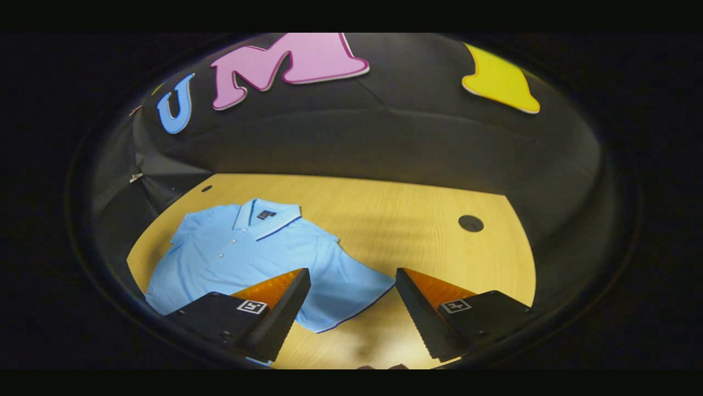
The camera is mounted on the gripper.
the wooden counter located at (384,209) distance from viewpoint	15.1 inches.
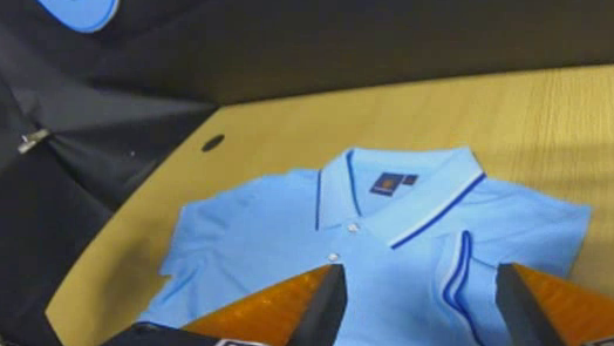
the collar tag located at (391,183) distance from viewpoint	14.3 inches.
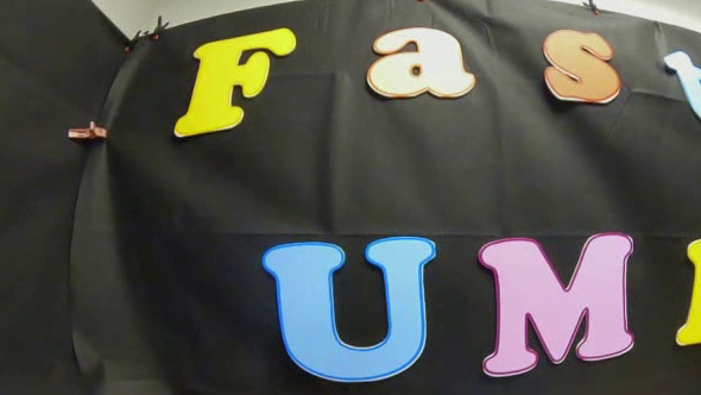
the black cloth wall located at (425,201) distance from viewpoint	28.7 inches.
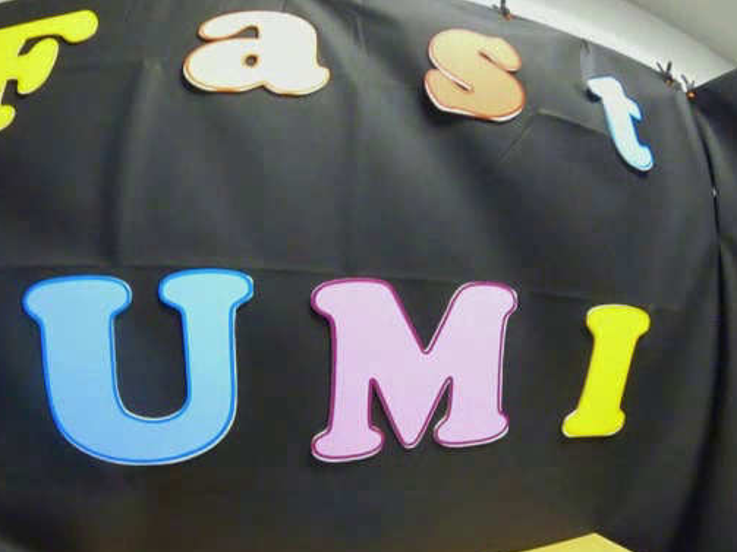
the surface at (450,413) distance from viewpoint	28.7 inches.
